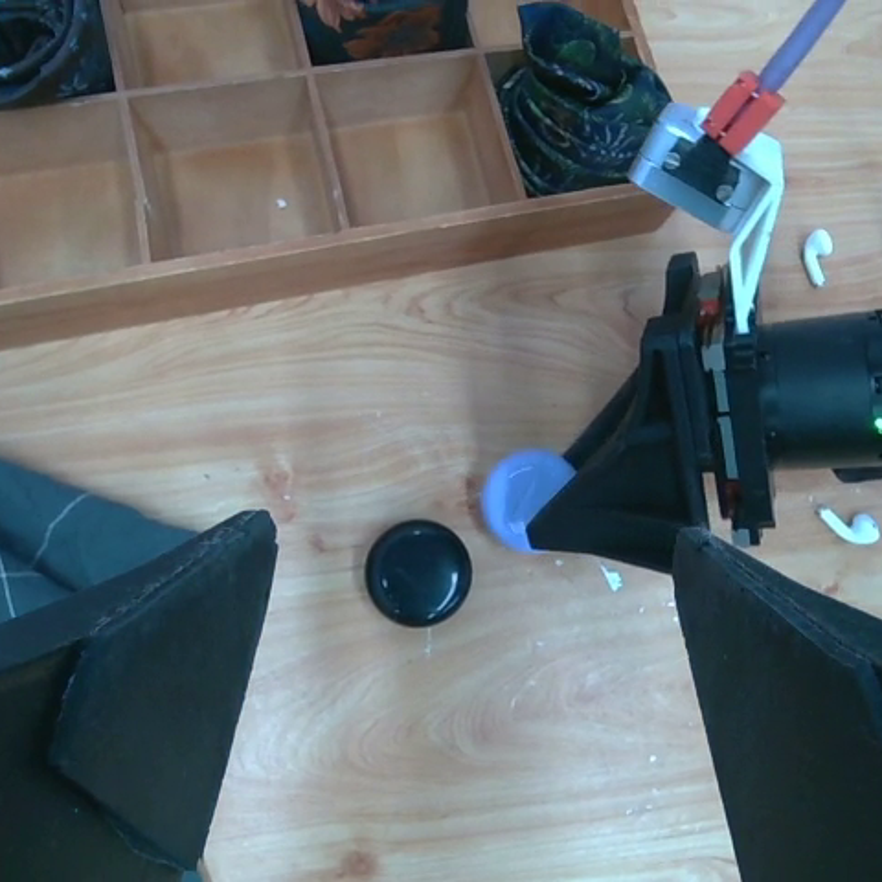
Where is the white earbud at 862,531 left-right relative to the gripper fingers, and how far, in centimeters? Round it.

20 cm to the right.

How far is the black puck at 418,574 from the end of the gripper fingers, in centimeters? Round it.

18 cm.

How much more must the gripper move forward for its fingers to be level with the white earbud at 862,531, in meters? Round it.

0.13 m.

